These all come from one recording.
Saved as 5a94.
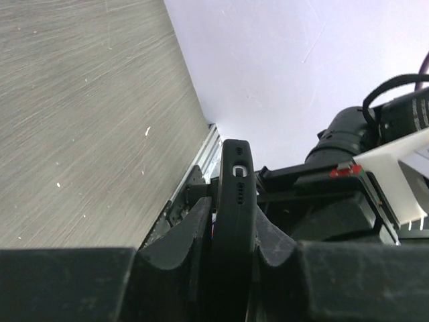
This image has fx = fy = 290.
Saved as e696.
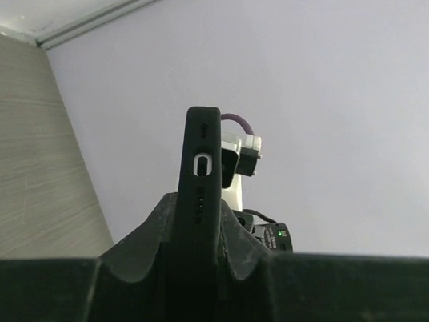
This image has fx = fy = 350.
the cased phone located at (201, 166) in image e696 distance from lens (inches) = 4.5
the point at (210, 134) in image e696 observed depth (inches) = 4.8
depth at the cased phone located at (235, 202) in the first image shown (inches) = 3.9
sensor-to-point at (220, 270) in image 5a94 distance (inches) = 3.3
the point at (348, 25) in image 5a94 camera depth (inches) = 26.9
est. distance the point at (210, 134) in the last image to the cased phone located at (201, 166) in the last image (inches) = 0.5
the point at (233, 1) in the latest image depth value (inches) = 32.5
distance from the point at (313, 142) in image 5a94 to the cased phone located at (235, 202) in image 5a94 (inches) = 33.2
